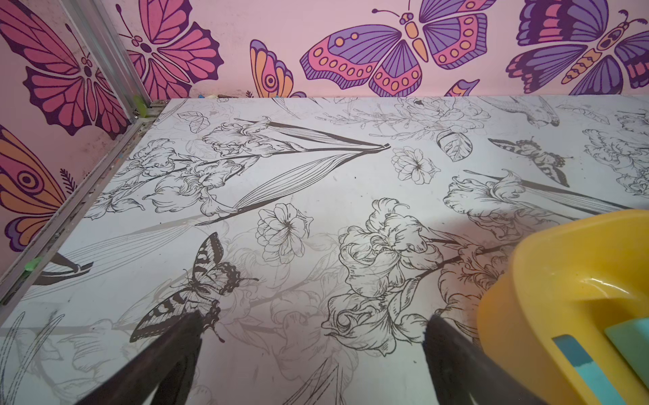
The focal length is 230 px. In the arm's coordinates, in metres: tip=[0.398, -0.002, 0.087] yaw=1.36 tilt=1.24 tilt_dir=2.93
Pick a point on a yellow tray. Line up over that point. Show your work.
Yellow tray: pixel (573, 287)
Where the gripper would land: (318, 368)
Error right in the picture ~ 0.205 m
Error up in the picture ~ 0.048 m
Picture right, in the arm's axes = (cos(yaw), sin(yaw)) = (cos(1.36), sin(1.36)) = (0.209, 0.978)
Picture up, in the arm's axes = (-sin(yaw), cos(yaw)) = (-0.978, 0.209)
Move = error right * picture right + error up * picture up = 0.205 * (0.209, 0.978) + 0.048 * (-0.978, 0.209) = (-0.004, 0.211) m
Goal = tip + move = (0.398, -0.002) + (-0.004, 0.211) = (0.394, 0.209) m
Length of the move = sqrt((-0.004)**2 + 0.211**2) = 0.211 m
Lined up before moving (within 0.02 m)? 0.211 >= 0.02, so no
